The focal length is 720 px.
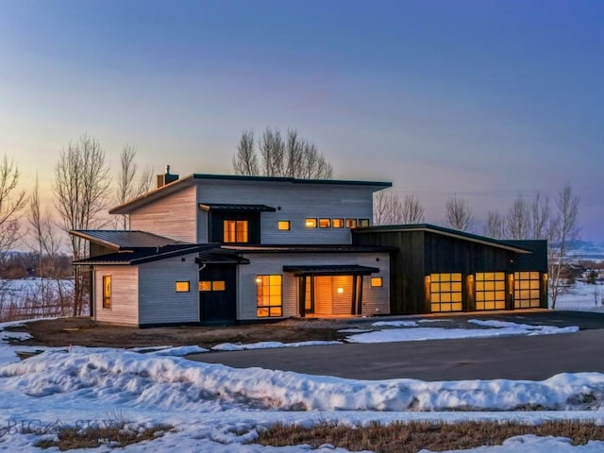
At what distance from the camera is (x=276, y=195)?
32625 mm

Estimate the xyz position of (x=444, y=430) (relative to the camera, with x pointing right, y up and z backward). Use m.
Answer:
(1.67, -2.41, -8.52)

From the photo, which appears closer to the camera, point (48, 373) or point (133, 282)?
point (48, 373)

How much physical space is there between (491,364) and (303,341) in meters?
7.28

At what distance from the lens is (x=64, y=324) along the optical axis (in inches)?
1142

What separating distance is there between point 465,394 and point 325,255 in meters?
19.8

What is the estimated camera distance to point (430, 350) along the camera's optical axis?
17547 mm

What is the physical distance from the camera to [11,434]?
9.27 m

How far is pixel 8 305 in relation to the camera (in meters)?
49.9

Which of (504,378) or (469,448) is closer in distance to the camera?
(469,448)

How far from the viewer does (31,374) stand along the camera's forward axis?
14.8 metres

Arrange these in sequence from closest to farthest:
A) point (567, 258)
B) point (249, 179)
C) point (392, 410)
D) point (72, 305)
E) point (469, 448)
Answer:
point (469, 448), point (392, 410), point (249, 179), point (72, 305), point (567, 258)

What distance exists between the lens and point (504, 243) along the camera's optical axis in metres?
32.6

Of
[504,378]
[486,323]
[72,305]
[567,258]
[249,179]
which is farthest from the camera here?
[567,258]

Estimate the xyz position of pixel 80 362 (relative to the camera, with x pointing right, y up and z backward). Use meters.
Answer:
(-4.60, -2.83, -15.03)

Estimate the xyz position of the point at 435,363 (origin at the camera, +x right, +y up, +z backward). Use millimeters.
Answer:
(2775, -2853, -15039)

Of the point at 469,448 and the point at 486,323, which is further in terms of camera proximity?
the point at 486,323

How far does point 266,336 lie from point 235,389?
9995 mm

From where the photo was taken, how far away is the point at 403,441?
8.11m

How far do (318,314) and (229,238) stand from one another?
5102 mm

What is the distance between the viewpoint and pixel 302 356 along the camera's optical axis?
16859 millimetres

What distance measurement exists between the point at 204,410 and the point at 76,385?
3.59 metres

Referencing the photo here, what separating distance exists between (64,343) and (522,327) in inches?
584
